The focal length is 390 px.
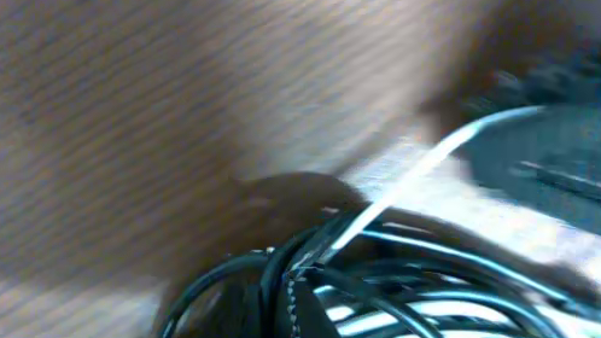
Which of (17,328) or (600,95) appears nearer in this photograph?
(600,95)

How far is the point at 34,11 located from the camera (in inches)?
3.99

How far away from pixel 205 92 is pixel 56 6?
4.7cm

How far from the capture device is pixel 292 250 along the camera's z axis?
4.45 inches

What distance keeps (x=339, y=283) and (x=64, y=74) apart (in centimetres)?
9.8

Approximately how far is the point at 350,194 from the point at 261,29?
0.056 metres

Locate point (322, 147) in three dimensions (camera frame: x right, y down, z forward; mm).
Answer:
(6, -6, 119)

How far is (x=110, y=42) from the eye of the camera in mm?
106

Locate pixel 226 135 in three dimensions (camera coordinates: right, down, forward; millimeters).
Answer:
(-22, -10, 114)

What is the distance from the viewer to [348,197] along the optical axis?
0.123 m

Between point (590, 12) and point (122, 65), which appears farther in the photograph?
point (590, 12)

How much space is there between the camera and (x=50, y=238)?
0.109 m

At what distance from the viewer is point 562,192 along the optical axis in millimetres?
101

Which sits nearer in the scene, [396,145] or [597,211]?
[597,211]

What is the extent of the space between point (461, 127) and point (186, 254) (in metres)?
0.093

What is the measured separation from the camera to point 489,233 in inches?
5.16

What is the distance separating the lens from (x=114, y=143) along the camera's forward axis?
10.9cm

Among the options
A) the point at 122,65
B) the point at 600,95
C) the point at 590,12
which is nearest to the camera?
the point at 600,95

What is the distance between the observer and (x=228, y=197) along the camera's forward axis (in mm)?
117

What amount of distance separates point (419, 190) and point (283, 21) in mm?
66

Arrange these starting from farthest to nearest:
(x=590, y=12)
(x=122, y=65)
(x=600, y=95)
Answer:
(x=590, y=12) → (x=122, y=65) → (x=600, y=95)

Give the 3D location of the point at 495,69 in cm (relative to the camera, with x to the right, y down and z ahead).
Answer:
(6.0, -3.1, 12.5)

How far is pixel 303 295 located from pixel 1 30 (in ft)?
0.350
